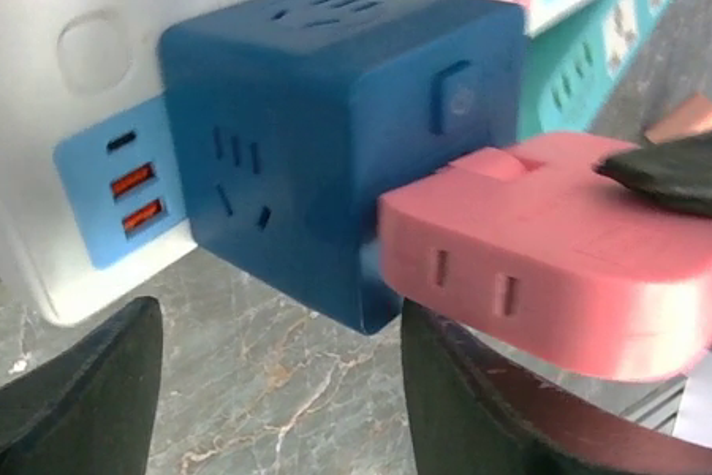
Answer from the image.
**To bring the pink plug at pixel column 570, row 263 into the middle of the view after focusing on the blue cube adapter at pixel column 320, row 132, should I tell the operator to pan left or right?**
Right.

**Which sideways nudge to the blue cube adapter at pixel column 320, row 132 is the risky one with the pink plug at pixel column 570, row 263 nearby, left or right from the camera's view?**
Right.

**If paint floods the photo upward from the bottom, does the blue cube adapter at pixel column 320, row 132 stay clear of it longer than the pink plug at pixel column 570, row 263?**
Yes.

